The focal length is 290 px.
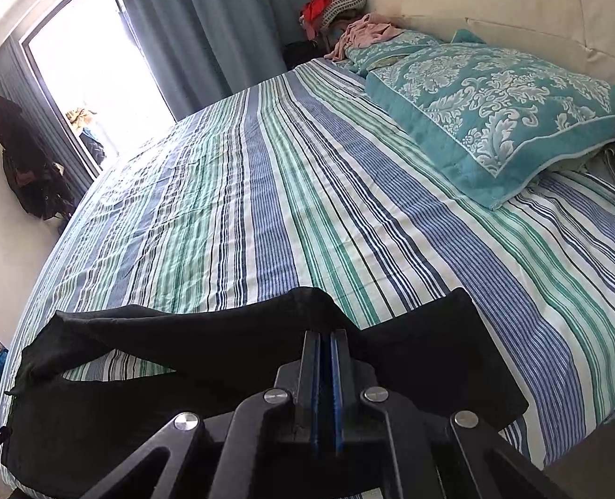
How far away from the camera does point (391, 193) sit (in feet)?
1.300

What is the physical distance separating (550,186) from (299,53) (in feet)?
7.160

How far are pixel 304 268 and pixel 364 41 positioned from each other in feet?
3.731

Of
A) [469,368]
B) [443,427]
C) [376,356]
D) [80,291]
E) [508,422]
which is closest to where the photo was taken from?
[443,427]

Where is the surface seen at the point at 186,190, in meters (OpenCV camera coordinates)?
(-0.316, -0.156, 0.698)

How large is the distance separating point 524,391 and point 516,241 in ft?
0.539

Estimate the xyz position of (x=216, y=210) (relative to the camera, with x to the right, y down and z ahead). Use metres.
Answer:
(-0.180, -0.078, 0.554)

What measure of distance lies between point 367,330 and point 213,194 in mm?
498

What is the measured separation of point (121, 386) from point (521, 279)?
47.7 cm

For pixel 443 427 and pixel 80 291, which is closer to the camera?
pixel 443 427

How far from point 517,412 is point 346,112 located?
73.4 cm

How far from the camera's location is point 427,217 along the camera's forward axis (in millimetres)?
336

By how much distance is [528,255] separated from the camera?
23.8 cm

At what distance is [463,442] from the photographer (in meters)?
0.050

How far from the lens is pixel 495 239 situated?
0.888 feet

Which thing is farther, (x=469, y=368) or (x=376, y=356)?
(x=376, y=356)

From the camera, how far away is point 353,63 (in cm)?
109.9

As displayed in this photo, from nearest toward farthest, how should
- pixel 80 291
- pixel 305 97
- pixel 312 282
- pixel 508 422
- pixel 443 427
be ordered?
pixel 443 427, pixel 508 422, pixel 312 282, pixel 80 291, pixel 305 97

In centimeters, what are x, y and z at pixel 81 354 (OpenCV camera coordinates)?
(-37.1, 16.2, 34.0)

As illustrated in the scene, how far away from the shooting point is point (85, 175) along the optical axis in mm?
2169

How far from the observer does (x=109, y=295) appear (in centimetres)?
46.9

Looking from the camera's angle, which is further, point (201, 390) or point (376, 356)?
point (201, 390)

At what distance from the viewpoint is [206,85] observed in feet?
6.531
